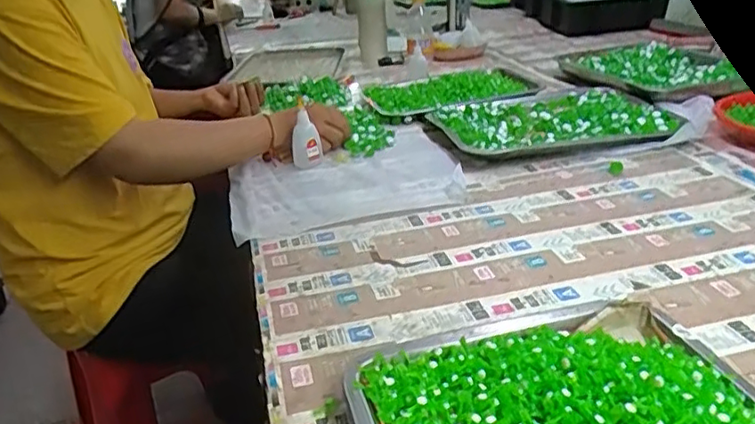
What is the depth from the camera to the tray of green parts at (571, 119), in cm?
97.1
